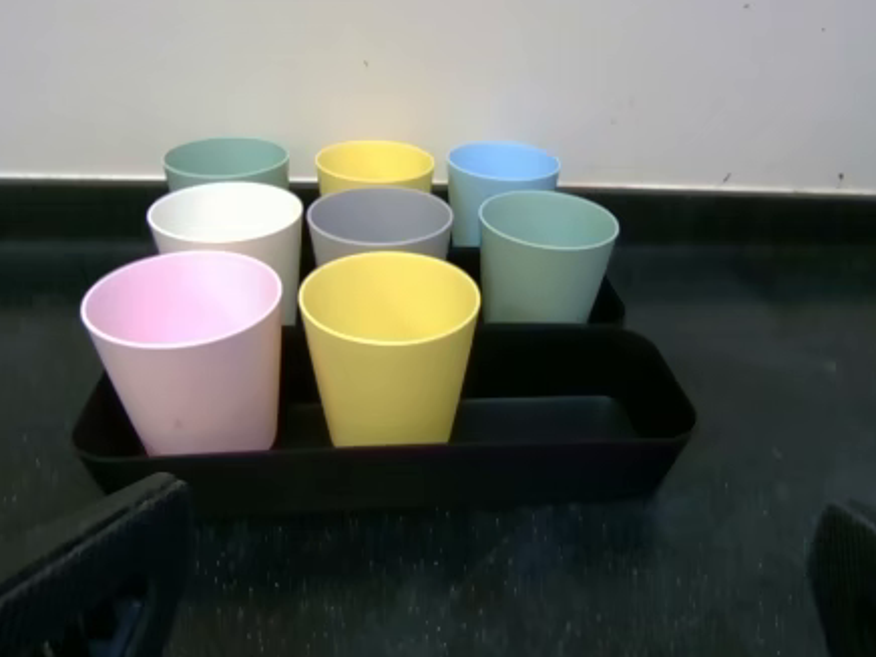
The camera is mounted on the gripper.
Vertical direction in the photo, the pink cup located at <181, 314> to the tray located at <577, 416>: down.
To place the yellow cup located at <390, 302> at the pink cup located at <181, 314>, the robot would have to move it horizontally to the left in the image.
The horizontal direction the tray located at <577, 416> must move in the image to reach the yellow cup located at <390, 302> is left.
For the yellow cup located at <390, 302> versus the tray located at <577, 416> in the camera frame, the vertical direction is up.
